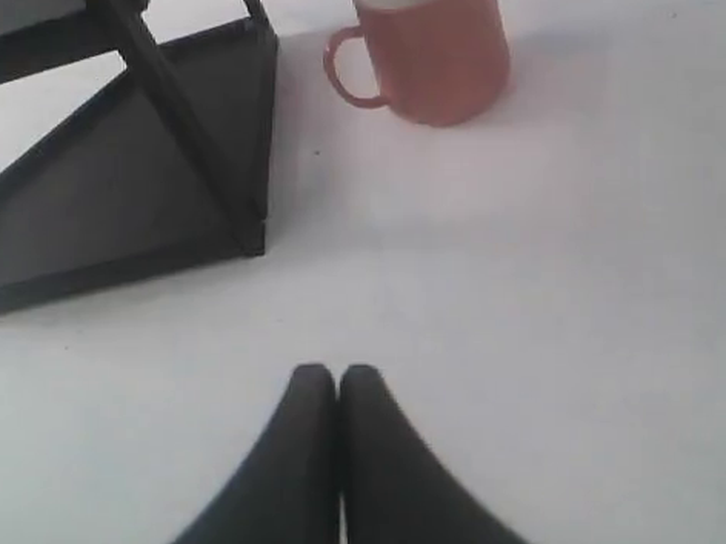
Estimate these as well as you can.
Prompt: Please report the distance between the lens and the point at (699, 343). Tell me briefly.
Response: The camera is 380mm from the point at (699, 343).

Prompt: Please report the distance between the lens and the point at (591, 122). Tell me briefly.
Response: The camera is 490mm from the point at (591, 122).

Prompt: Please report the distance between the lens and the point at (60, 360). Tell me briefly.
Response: The camera is 480mm from the point at (60, 360).

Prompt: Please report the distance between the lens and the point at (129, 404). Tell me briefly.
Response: The camera is 443mm from the point at (129, 404).

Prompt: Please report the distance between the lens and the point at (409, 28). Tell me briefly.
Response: The camera is 460mm from the point at (409, 28).

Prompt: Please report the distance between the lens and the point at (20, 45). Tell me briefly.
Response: The camera is 353mm from the point at (20, 45).

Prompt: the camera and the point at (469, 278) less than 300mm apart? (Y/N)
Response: N

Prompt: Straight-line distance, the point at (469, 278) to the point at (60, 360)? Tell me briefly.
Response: 262mm

